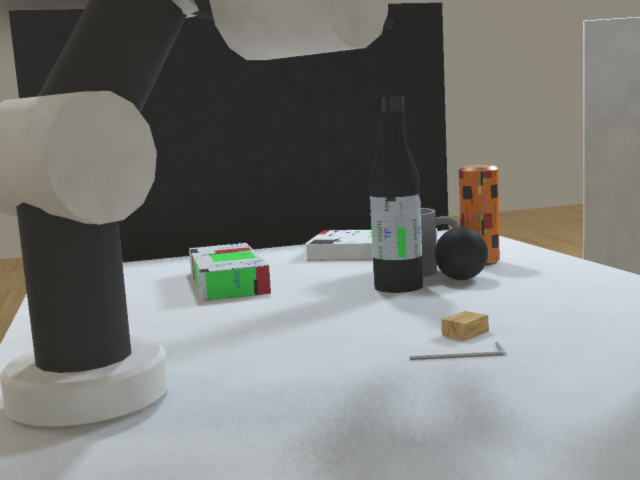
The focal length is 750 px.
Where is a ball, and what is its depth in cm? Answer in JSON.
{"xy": [461, 253], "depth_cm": 91.4}
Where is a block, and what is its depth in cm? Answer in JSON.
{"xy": [465, 325], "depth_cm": 70.1}
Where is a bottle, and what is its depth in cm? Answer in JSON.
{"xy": [395, 206], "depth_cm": 88.5}
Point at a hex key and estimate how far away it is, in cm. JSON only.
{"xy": [461, 354], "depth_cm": 65.5}
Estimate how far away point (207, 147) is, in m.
1.334
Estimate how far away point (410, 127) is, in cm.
142.8
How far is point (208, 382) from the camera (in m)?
0.628
